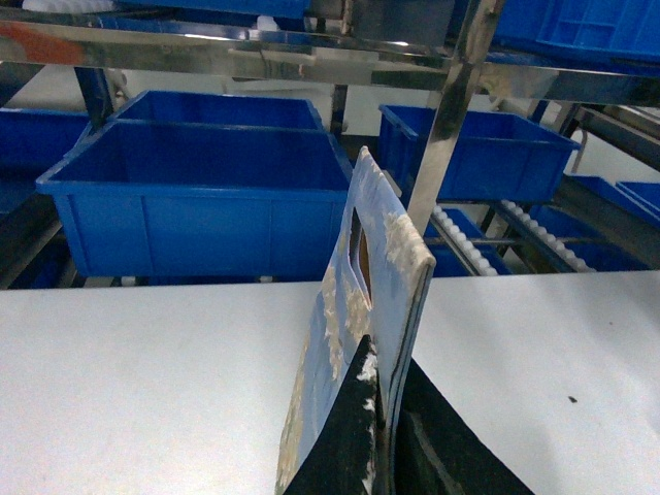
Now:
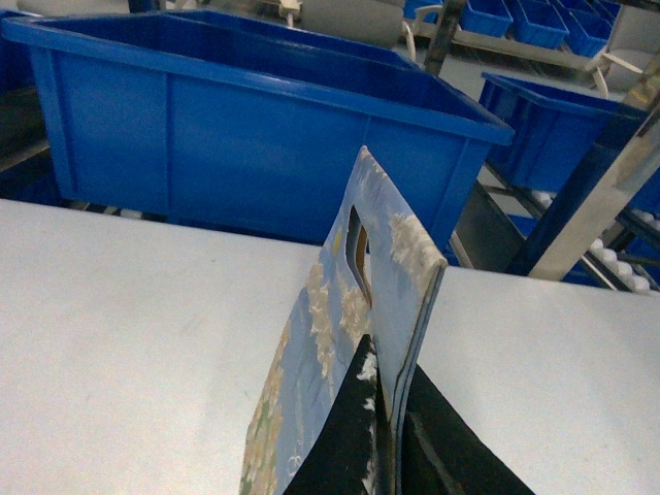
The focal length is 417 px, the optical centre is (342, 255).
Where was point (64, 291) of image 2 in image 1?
[105, 338]
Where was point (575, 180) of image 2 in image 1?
hidden
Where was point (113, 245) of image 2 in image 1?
[126, 306]
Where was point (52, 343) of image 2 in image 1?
[107, 367]
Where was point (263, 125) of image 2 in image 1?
[205, 214]
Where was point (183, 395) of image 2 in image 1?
[183, 382]
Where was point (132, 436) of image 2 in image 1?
[161, 405]
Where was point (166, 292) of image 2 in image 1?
[163, 328]
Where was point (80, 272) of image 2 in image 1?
[111, 325]
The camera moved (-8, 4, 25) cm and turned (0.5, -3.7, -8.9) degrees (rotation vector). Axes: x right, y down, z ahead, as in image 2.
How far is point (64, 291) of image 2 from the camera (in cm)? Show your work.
Match in image 1: (105, 338)
Lens distortion: small
Corrected for the turn = (105, 338) rotated by (-0.5, 3.7, 8.9) degrees = (129, 304)
Shift in x = 129 - 64 = 65 px
Pixels from centre = 129 - 342 = -213 px
Depth = (focal length × move right - pixels from centre × move ahead) / shift = (417 × (-8) - (-213) × 25) / 65 = (-3336 - (-5325)) / 65 = 1989 / 65 = 30.6 cm
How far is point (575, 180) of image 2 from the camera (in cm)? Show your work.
Match in image 1: hidden, so can't triangulate
Estimated depth ≈ 37.3 cm
